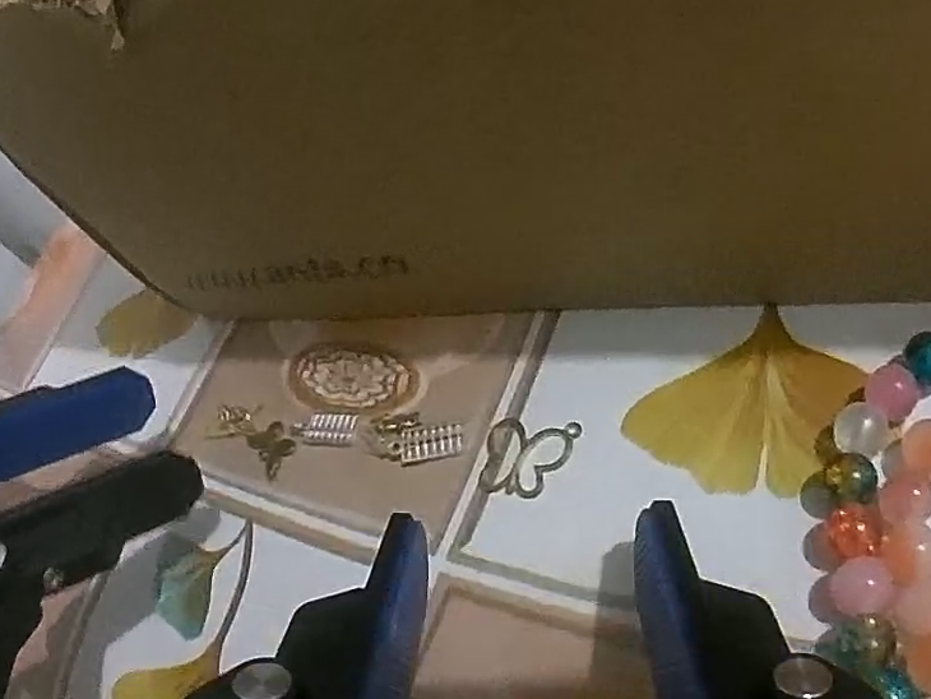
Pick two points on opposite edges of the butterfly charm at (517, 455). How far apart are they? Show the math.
Physical span ~ 1.7 cm
Endpoints: (484, 450), (564, 463)
Span in pixels = sqrt((564 - 484)**2 + (463 - 450)**2) = 81 px
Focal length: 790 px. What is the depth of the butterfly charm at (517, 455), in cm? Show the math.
Distance = focal length * physical span / span in pixels = 790 * 1.7 / 81 = 16.6 cm
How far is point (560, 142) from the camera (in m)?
0.123
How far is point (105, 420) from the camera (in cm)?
16.3
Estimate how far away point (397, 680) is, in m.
0.094
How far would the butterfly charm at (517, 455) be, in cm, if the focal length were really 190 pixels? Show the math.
Distance = focal length * physical span / span in pixels = 190 * 1.7 / 81 = 4.0 cm
